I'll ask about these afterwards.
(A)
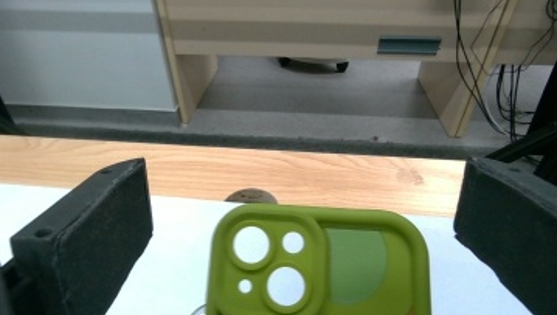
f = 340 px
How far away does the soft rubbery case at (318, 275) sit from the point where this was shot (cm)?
12
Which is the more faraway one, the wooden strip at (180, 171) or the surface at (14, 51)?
surface at (14, 51)
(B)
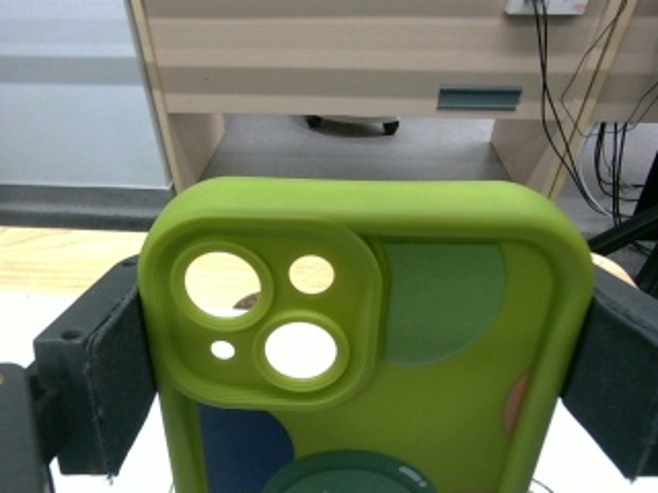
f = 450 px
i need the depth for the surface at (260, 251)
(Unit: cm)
7
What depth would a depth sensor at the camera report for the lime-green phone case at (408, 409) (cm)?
9
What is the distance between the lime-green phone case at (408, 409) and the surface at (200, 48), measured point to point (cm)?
129
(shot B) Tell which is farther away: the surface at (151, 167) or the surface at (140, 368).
surface at (151, 167)
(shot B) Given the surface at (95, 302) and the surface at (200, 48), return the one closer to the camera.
surface at (95, 302)
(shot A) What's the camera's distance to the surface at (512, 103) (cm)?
134
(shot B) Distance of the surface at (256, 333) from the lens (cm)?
8
